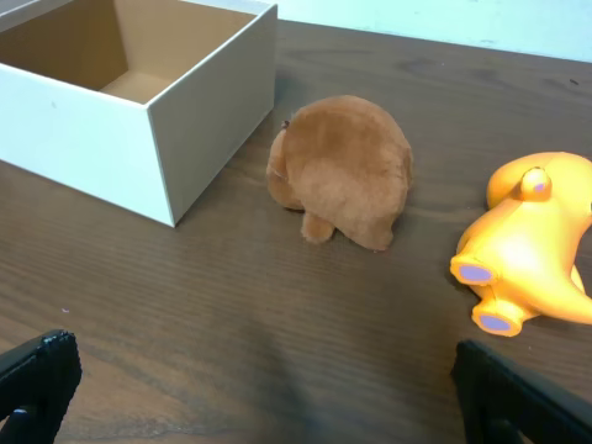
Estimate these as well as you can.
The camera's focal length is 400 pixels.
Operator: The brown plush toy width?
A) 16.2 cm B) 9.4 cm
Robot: B)
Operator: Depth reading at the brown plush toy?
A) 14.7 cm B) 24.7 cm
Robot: B)
